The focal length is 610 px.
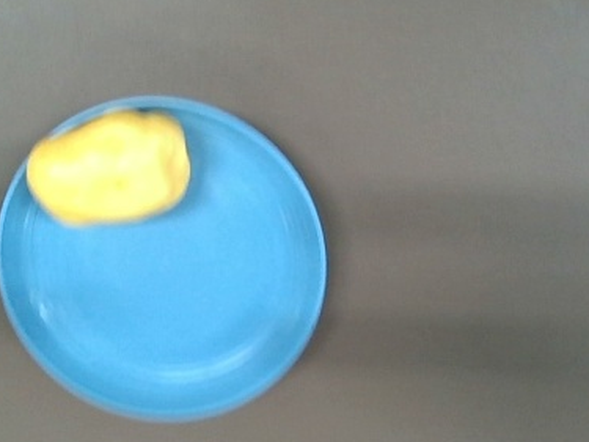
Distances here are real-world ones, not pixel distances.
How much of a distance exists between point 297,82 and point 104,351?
20.9cm

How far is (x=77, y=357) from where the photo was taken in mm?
382

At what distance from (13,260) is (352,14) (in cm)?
25.1

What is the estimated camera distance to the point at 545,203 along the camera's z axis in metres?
0.38

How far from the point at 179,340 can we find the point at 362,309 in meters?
0.12

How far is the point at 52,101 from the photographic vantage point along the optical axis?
362 mm

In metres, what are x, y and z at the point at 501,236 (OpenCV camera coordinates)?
(0.128, 0.010, 0.385)

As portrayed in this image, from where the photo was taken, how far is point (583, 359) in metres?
0.40

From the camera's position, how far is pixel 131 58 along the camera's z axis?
35.8cm

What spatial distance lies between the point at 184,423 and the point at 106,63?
0.784ft

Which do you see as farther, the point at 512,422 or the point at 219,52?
the point at 512,422

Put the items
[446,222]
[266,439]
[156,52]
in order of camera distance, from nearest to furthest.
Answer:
[156,52], [446,222], [266,439]

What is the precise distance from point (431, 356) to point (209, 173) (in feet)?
0.61

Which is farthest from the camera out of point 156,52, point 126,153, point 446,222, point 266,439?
point 266,439

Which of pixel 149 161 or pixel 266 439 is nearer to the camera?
pixel 149 161

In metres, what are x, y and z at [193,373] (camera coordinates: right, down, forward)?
(-0.066, 0.099, 0.388)

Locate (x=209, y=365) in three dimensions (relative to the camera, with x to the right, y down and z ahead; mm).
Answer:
(-55, 94, 388)

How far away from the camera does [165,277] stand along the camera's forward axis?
0.38 metres

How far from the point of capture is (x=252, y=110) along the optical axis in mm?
366

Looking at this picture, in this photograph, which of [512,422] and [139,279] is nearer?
[139,279]

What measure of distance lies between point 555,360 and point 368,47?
0.767 feet

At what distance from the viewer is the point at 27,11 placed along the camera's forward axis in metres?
0.35

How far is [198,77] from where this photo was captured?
0.36 metres
